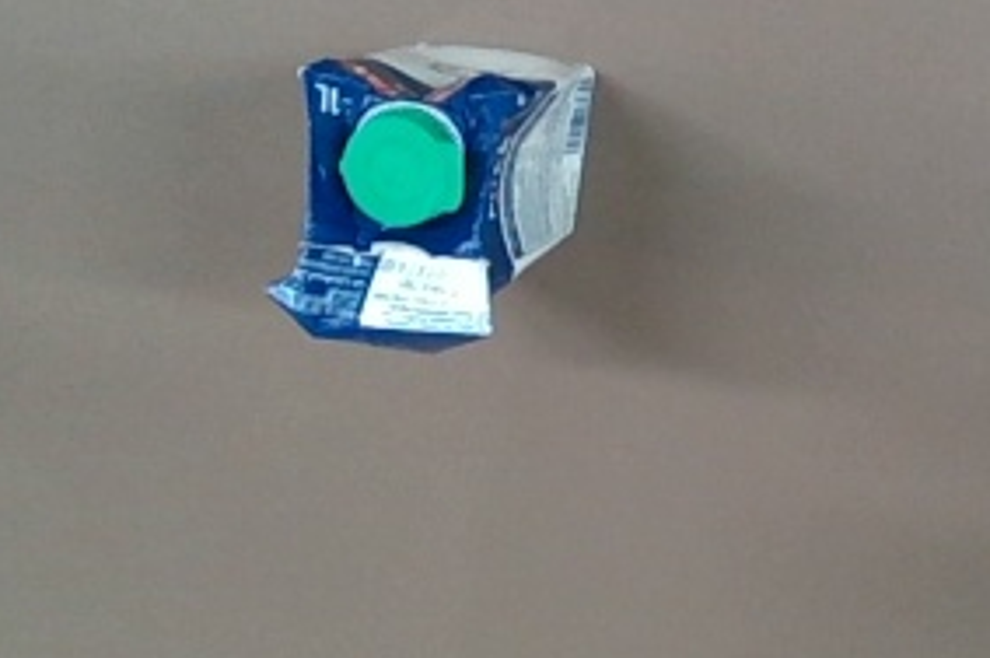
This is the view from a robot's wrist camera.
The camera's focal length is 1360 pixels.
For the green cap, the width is 3.4 centimeters.
